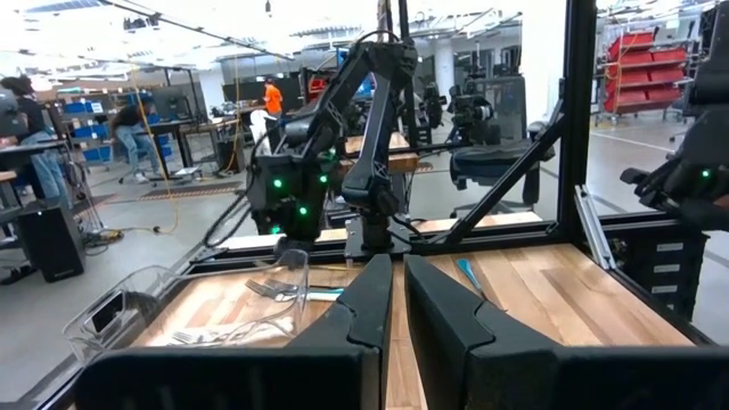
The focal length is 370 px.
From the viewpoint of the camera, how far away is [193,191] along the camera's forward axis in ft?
16.620

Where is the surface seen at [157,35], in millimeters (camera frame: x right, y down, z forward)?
(-2666, -2196, 4658)

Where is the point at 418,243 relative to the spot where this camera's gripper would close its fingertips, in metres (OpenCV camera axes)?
(0.089, 0.048, 0.601)

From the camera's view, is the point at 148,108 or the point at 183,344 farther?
the point at 148,108

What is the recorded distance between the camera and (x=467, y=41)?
14.805ft

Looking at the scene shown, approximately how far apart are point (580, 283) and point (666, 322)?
0.389 ft

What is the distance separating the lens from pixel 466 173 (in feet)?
9.134

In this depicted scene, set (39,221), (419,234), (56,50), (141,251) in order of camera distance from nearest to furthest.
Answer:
(419,234) → (39,221) → (141,251) → (56,50)

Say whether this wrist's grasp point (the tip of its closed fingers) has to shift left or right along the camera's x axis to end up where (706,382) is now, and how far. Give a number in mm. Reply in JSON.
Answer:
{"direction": "right", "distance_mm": 23}

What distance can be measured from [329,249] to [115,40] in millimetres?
5358

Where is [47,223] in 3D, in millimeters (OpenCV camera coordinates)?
(-2522, 124, 2879)

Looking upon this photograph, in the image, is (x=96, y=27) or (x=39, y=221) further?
(x=96, y=27)

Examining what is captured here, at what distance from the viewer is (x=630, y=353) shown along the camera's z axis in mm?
35

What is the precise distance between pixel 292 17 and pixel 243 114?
1416 mm

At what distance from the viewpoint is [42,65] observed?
445.6cm

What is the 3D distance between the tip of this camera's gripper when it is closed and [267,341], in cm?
45.1

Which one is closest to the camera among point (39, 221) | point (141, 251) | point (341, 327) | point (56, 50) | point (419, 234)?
point (341, 327)

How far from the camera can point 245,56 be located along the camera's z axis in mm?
4836

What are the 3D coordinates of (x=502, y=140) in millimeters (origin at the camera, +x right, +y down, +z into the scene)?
(1085, -538, 2936)

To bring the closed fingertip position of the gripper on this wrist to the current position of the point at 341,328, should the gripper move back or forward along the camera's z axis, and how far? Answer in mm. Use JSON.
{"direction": "back", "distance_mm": 47}

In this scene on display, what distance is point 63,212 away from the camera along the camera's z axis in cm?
293.5

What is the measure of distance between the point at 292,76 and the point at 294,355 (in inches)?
205.47

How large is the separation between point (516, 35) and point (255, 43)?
129.31 inches

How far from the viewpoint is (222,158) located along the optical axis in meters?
5.273

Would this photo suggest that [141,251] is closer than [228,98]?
Yes

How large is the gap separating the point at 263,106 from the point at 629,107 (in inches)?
200.87

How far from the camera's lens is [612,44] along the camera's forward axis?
16.186ft
